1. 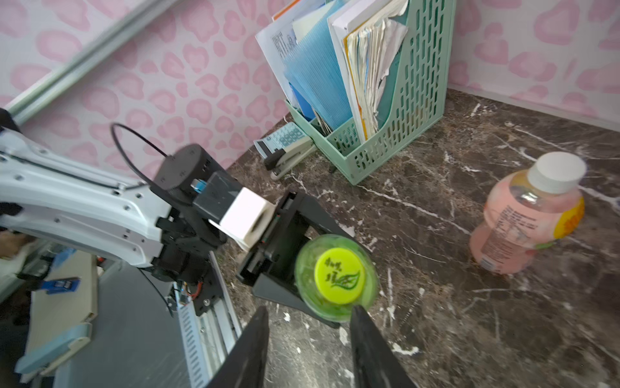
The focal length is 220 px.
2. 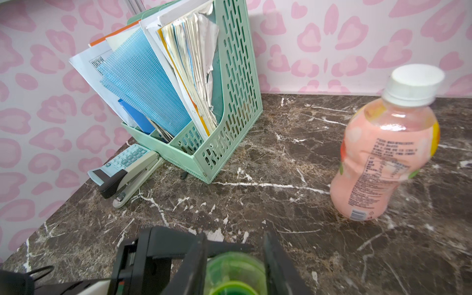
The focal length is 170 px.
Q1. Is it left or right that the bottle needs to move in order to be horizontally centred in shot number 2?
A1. left

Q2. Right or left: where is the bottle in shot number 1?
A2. right

